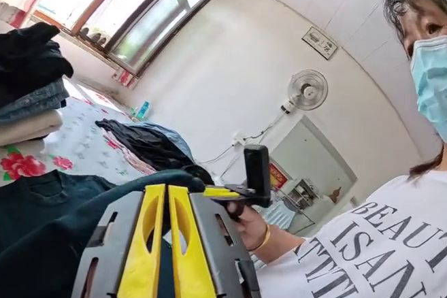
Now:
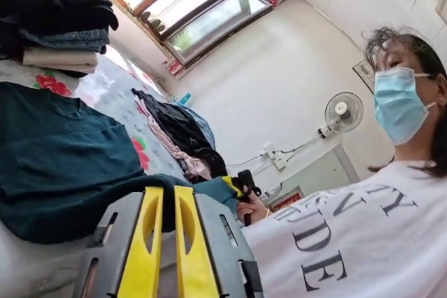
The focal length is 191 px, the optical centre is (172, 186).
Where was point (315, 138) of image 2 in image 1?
[280, 115]
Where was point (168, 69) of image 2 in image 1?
[119, 81]
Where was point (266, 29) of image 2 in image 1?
[209, 18]
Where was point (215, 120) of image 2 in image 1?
[180, 122]
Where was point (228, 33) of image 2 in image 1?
[173, 31]
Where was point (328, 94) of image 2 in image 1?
[287, 72]
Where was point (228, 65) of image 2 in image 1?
[179, 63]
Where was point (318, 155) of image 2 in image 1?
[287, 131]
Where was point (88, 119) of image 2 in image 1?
[76, 192]
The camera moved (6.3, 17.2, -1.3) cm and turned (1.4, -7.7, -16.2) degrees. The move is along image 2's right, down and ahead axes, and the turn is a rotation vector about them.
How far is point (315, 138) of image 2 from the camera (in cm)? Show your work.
Match in image 1: (280, 115)
Lens distortion: too large to triangulate
Estimated depth ≈ 165.6 cm
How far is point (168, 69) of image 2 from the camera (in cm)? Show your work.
Match in image 1: (119, 81)
Lens distortion: too large to triangulate
Estimated depth ≈ 213.2 cm
